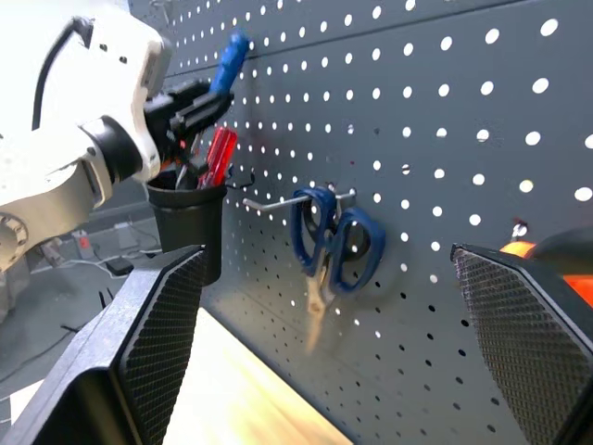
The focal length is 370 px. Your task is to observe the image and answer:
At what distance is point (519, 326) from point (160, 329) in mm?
74

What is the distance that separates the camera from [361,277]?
0.287 meters

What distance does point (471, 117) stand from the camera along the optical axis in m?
0.191

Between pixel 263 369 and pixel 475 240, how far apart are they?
36.8 centimetres

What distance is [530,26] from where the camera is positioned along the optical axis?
161 millimetres

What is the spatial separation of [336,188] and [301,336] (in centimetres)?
19.5

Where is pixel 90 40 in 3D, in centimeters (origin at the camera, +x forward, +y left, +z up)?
(23.3, 13.1, 11.8)

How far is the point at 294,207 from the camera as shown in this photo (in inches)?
11.42

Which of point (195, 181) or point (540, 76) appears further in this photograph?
point (195, 181)

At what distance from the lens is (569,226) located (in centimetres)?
17.0

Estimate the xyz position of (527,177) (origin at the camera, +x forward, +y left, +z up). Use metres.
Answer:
(0.178, -0.115, 0.022)

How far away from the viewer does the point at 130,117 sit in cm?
24.2

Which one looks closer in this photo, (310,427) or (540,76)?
(540,76)

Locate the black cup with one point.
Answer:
[185, 223]

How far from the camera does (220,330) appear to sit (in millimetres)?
578

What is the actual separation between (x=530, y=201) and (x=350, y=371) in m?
0.235

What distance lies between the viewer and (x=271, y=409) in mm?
429

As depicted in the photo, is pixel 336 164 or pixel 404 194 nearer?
pixel 404 194
